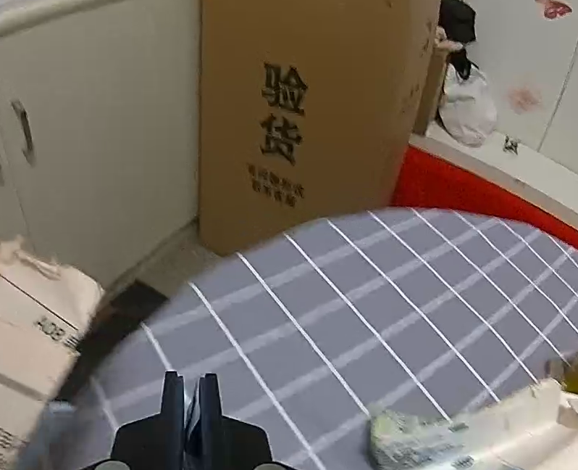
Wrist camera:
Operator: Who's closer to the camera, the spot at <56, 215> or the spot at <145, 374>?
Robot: spot at <145, 374>
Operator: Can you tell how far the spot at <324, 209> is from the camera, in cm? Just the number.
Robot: 103.2
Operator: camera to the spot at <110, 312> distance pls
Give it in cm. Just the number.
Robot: 107.9
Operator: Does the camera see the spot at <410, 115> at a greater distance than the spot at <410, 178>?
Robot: Nope
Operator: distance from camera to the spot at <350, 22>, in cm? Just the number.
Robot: 75.5
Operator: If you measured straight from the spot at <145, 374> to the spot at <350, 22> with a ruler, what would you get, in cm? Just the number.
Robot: 73.8
